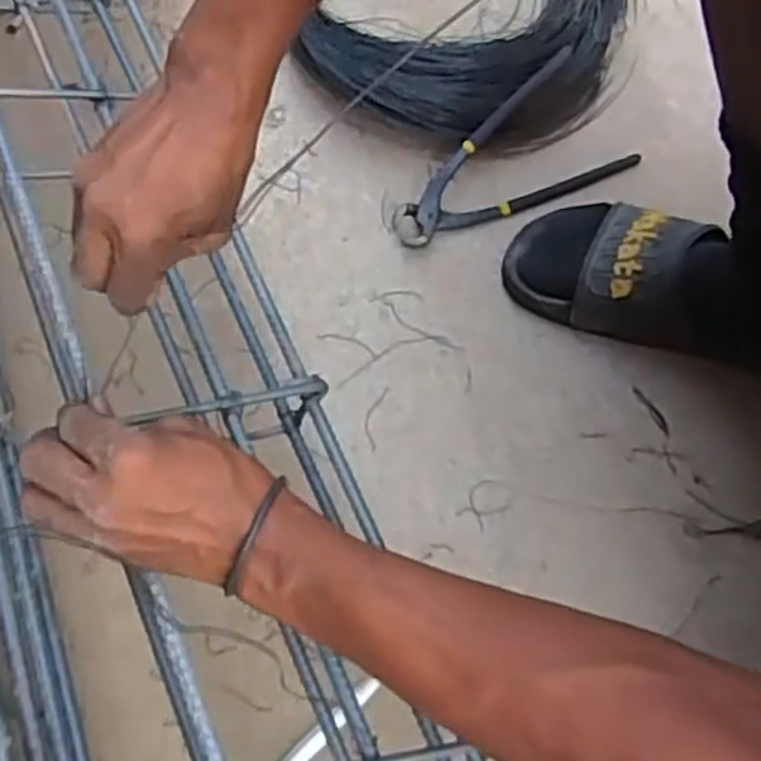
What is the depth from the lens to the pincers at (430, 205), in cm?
71.7
